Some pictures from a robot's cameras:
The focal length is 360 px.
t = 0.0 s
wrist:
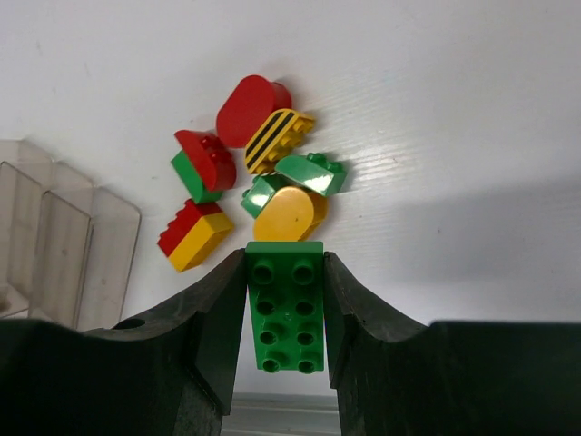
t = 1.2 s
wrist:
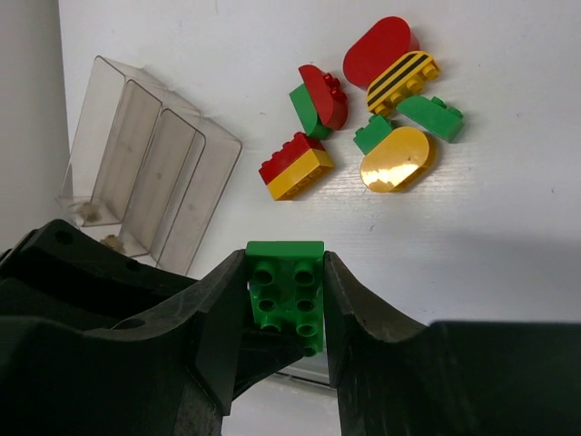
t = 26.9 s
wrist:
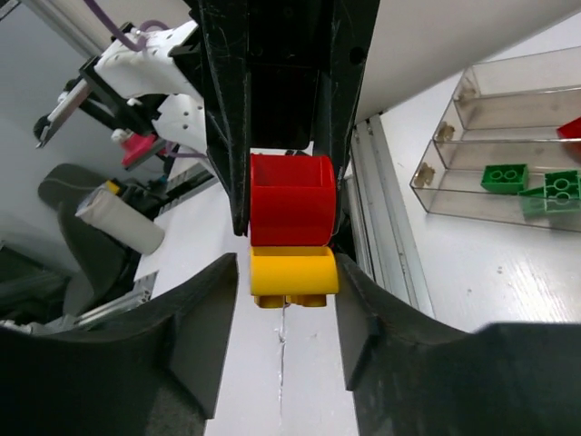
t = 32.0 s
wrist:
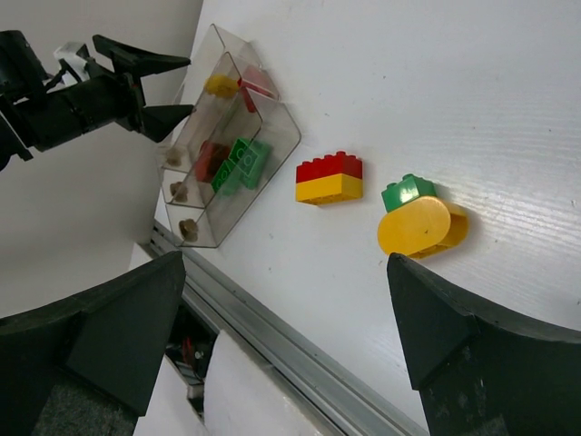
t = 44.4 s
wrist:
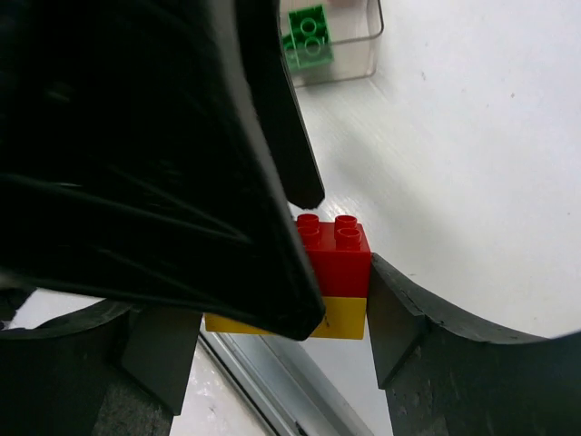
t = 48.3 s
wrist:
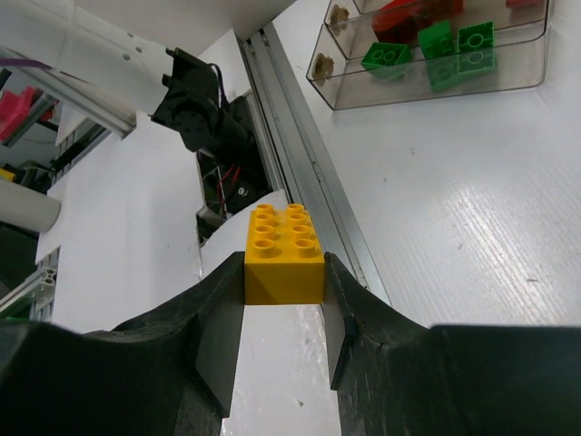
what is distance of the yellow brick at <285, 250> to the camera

Approximately 0.143 m

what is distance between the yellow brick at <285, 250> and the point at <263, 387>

Approximately 0.264 m

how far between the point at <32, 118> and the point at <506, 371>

Approximately 1.483 m

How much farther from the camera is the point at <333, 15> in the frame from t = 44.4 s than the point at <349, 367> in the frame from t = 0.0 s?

0.269 m

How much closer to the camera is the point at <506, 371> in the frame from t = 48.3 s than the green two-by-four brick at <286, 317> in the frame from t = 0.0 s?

0.119 m

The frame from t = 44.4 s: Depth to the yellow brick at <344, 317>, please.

Approximately 0.137 m

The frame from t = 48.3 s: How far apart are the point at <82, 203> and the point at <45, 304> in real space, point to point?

Approximately 0.205 m

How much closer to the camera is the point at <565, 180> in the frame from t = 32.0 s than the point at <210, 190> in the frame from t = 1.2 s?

0.201 m

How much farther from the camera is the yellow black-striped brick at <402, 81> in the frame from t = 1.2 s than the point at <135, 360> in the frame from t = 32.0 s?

0.183 m

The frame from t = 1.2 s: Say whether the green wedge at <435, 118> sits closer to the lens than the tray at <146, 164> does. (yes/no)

Yes

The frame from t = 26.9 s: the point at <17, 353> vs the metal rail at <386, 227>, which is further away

The metal rail at <386, 227>

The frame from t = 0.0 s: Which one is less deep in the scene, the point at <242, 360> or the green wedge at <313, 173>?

The green wedge at <313, 173>

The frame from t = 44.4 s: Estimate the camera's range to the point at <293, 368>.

Approximately 0.303 m

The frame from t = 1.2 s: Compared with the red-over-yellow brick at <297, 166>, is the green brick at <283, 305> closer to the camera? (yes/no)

Yes

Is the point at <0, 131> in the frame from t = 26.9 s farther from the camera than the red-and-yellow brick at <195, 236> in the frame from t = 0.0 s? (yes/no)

Yes

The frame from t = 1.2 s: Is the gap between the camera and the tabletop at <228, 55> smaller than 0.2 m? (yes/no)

No

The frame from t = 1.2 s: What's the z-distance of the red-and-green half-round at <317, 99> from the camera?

Approximately 0.328 m

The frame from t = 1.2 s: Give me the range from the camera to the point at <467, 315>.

Approximately 0.302 m

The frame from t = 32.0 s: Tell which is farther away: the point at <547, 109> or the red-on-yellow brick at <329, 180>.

The red-on-yellow brick at <329, 180>

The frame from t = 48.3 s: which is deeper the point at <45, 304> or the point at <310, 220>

The point at <45, 304>

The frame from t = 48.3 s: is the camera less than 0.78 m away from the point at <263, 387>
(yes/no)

Yes

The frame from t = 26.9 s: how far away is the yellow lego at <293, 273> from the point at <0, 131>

Approximately 2.832 m

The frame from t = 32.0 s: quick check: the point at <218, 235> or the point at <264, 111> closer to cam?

The point at <264, 111>

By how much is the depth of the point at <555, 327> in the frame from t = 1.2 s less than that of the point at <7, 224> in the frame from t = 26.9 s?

2.421 m

